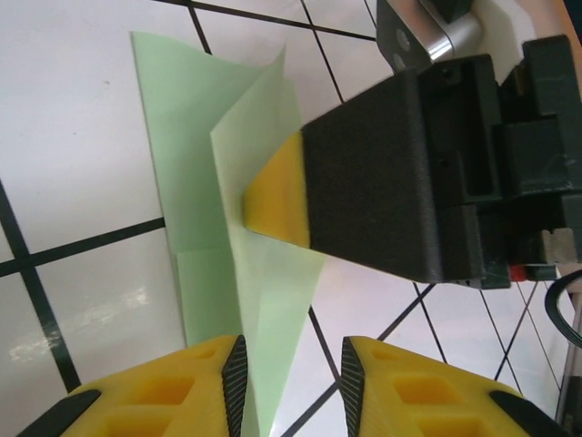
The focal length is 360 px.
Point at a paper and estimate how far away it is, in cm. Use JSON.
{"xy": [247, 282], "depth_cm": 15.6}
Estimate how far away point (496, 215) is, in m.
0.111
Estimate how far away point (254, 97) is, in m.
0.188
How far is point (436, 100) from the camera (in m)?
0.103
